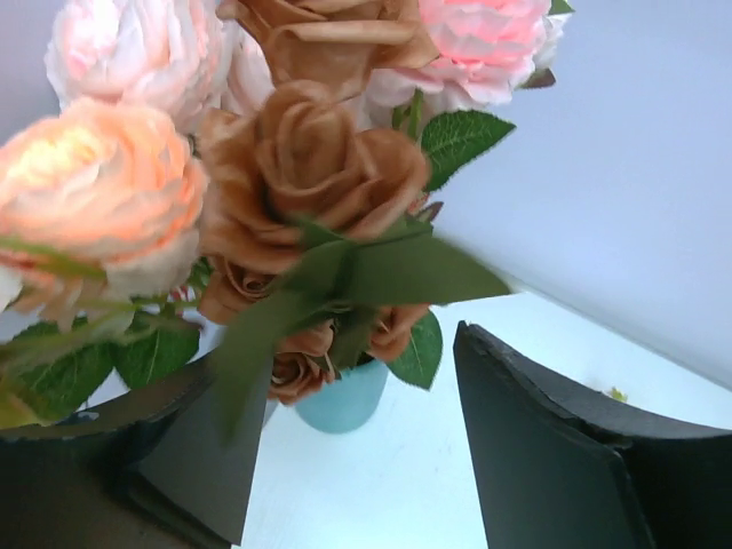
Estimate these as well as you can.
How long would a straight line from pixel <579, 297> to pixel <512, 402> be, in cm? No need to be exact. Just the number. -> 57
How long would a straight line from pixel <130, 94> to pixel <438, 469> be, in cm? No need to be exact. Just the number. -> 48
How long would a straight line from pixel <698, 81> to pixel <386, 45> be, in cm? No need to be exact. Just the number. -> 34
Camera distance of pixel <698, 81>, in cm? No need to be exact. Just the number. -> 34
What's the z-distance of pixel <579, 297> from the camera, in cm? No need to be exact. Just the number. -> 60
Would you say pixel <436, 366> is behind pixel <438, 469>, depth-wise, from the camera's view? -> No.
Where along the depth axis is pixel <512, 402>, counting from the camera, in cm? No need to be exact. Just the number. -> 9
